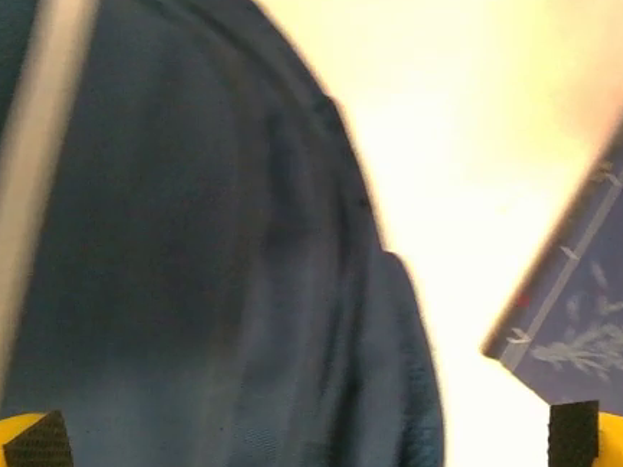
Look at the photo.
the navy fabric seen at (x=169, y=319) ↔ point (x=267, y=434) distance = 4.7cm
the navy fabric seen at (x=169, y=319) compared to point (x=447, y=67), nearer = The navy fabric seen at (x=169, y=319)
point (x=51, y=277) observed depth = 13.6cm
